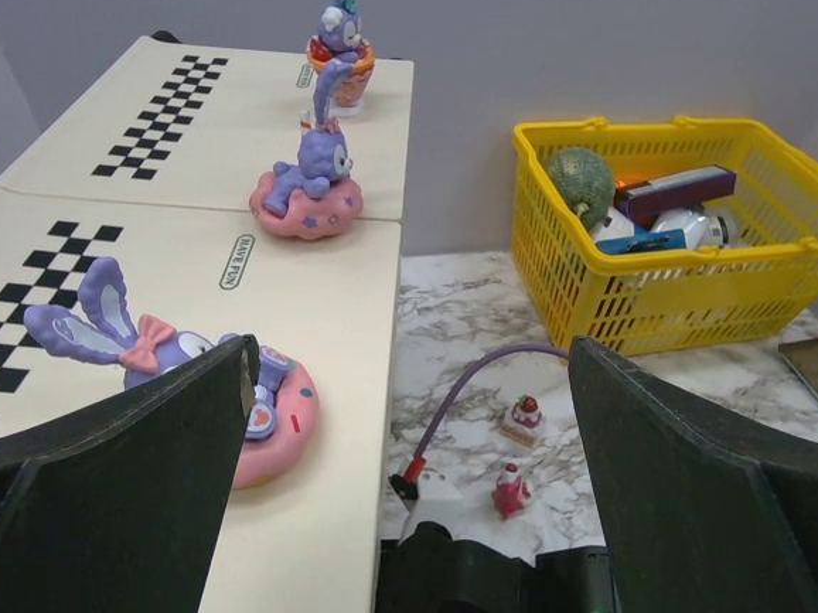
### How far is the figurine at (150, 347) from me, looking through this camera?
19.7 centimeters.

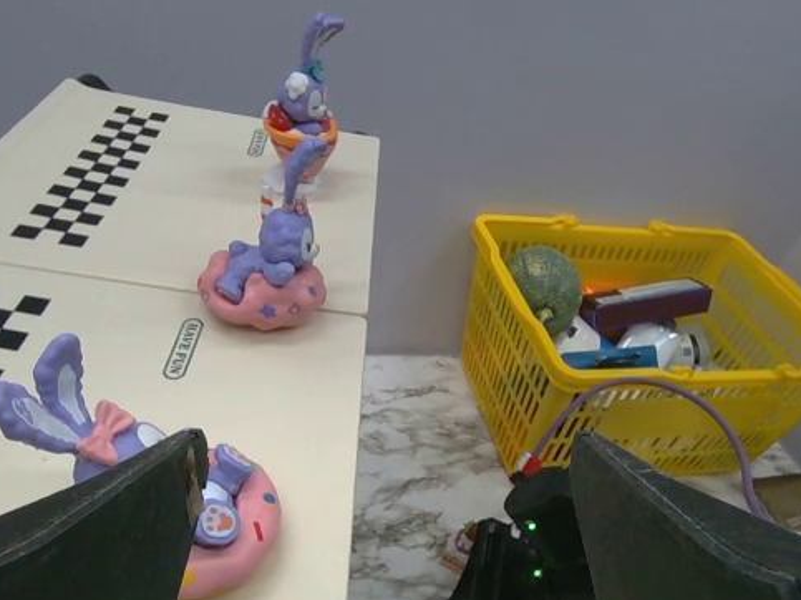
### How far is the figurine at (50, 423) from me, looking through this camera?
19.5 centimeters.

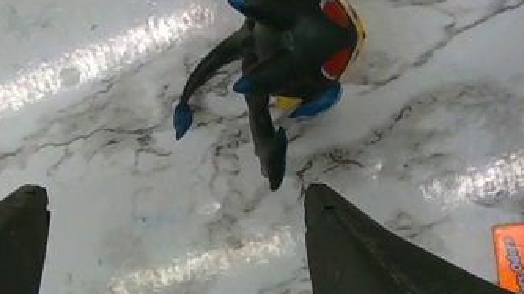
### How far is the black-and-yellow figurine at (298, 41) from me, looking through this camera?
17.0 centimeters.

